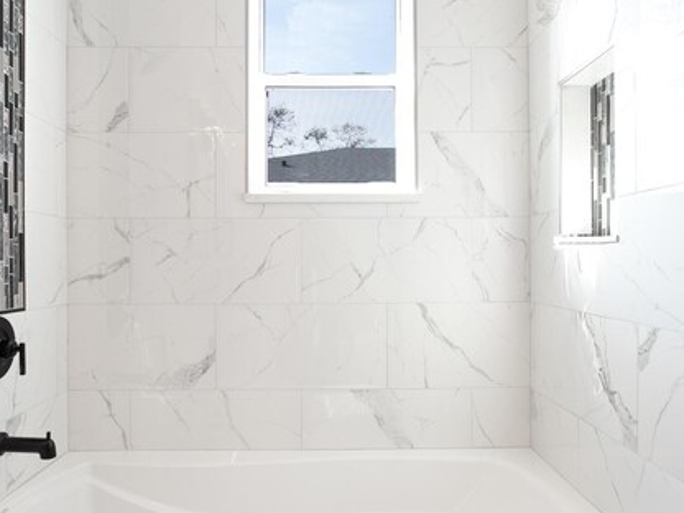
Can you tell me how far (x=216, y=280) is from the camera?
7.71 ft

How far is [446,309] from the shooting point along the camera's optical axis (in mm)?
2412

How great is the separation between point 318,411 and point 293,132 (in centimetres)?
104

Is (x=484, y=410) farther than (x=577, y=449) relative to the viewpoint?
Yes

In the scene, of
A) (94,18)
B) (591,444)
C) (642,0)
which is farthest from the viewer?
(94,18)

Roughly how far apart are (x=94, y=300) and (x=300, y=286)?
0.73 meters

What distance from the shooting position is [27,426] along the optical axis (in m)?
1.99

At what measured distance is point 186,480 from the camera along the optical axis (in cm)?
223

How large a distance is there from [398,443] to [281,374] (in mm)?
478

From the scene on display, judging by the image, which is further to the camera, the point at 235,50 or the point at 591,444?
the point at 235,50

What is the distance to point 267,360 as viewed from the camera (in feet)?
7.76

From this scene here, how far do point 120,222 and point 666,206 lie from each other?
1.68 metres

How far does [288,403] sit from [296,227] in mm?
620

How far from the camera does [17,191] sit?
75.9 inches

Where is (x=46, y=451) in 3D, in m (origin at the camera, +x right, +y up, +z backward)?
(-0.76, -0.50, -1.68)

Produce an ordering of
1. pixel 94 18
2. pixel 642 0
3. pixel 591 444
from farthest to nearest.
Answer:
pixel 94 18
pixel 591 444
pixel 642 0

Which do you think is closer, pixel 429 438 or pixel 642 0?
pixel 642 0

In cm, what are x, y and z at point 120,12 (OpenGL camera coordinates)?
(-78, 86, -234)

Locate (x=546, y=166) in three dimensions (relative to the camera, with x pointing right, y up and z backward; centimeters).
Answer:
(66, 29, -227)

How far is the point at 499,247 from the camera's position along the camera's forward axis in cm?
244

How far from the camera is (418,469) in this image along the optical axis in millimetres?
2328

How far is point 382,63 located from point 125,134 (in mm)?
999

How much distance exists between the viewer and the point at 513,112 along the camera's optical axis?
246cm
